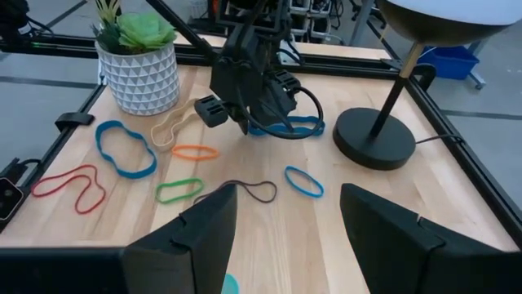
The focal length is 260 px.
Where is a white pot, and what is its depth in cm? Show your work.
Location: (142, 77)
Opposite edges: (106, 79), (177, 79)
Size in the image = 177 − 106 = 71 px
Actual size ≈ 12.4 cm
Depth = focal length × actual size / size in the image = 260 × 12.4 / 71 = 45.4 cm
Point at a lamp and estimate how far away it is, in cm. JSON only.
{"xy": [439, 23], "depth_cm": 29.9}
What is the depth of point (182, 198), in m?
0.394
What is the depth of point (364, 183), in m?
0.445
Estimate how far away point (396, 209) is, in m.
0.080
